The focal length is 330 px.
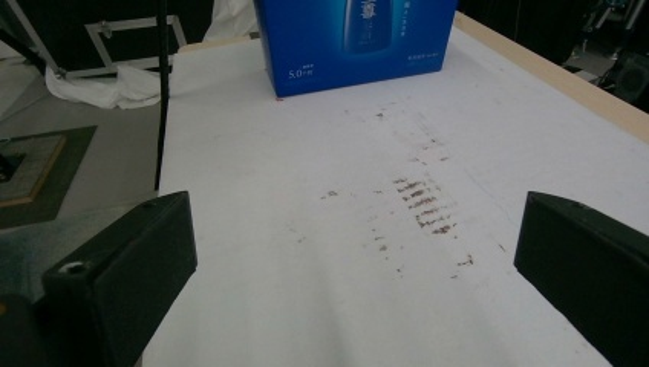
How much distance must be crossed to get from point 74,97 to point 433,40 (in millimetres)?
2011

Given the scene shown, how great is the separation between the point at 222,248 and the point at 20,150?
174.7 centimetres

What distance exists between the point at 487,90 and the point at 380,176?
22.8 centimetres

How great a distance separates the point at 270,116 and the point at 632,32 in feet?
7.935

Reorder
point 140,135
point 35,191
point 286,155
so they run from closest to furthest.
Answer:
point 286,155, point 35,191, point 140,135

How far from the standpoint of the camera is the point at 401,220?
291mm

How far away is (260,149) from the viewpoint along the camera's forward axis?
1.219 feet

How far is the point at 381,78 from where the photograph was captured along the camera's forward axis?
18.40 inches

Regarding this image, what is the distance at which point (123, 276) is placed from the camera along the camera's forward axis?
6.1 centimetres

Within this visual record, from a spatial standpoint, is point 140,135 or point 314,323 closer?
point 314,323

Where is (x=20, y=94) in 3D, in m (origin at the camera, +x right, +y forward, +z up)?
(-1.721, 1.876, 0.505)

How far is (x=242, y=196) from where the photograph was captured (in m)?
0.320

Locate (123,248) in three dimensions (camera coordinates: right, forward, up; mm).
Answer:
(-38, 63, -12)

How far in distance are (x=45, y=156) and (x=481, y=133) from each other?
1736 millimetres

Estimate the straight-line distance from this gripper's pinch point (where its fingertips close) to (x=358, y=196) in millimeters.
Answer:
203

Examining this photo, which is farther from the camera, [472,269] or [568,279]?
[472,269]

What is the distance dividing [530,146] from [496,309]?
206mm

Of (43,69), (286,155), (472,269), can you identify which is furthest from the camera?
(43,69)

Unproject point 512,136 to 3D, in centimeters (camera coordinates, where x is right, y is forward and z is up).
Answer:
(20.9, 36.9, 5.1)

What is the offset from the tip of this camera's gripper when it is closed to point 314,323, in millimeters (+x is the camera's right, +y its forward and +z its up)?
(-15, 117, -91)

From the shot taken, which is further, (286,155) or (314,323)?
(286,155)

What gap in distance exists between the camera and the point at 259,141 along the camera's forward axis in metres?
0.381

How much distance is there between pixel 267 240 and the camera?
28.2 cm

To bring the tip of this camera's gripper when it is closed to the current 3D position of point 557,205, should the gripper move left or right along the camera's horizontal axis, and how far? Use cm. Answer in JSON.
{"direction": "right", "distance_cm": 4.9}

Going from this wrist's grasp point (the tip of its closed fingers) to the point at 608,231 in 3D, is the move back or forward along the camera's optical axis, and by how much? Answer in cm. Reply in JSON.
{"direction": "back", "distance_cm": 4.3}

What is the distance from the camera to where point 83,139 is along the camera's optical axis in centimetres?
153.7

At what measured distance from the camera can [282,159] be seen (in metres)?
0.356
